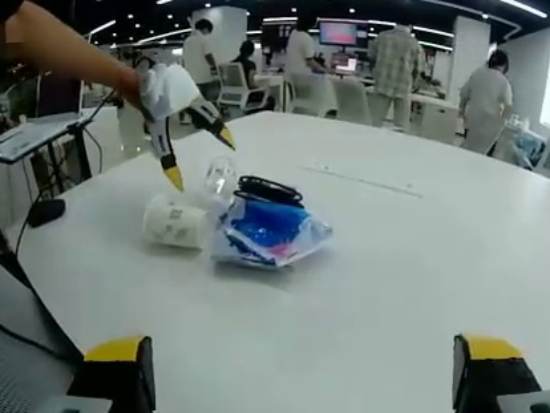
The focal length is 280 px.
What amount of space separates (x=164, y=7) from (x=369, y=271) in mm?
6861

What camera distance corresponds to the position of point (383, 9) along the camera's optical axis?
4.399 meters

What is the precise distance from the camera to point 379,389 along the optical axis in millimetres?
196

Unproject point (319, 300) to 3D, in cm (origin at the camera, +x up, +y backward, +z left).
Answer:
(-10.5, -29.8, -4.9)

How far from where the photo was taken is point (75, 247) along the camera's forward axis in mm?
371

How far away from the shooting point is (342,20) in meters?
2.696

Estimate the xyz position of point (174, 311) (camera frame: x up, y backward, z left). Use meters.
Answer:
(-0.113, -0.281, 0.113)

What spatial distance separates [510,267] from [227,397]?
43.8cm

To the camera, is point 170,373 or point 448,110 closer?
point 170,373

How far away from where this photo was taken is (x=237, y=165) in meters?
0.660

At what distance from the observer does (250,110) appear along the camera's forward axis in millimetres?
3039

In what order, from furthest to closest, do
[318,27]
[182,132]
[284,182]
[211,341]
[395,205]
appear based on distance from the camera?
[182,132] > [318,27] > [284,182] > [395,205] > [211,341]

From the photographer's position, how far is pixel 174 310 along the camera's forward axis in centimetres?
28.3

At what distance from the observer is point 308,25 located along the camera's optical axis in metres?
2.883

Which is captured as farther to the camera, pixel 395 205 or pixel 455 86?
pixel 455 86

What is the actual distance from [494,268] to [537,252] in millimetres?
154

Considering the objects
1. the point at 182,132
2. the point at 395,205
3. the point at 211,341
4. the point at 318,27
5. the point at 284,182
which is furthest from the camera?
the point at 182,132

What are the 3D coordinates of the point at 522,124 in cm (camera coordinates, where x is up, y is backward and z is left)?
(94.8, -205.1, -263.2)

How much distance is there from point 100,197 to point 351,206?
0.515m

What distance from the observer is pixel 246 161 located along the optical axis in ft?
2.236

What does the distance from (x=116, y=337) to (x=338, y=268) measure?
27.9 centimetres

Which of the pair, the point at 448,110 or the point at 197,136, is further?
the point at 448,110

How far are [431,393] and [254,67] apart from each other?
3176mm
